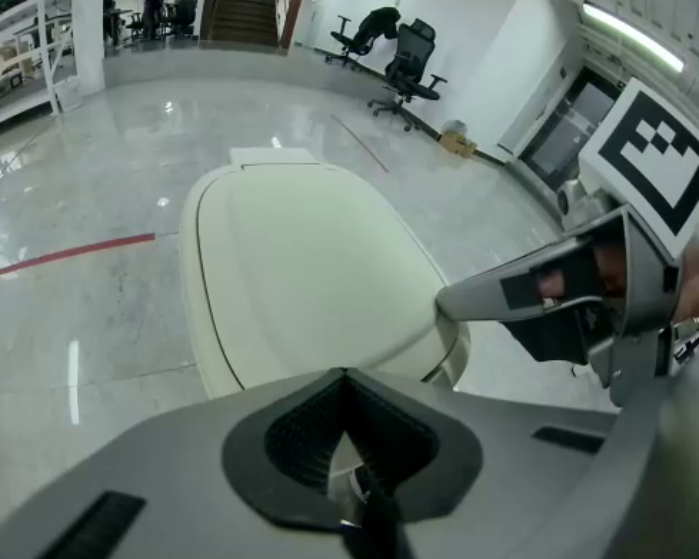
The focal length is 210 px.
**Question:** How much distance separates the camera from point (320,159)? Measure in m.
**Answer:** 1.00 meters

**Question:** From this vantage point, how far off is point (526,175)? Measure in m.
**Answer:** 3.09 meters

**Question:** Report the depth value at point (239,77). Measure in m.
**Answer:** 1.53 meters

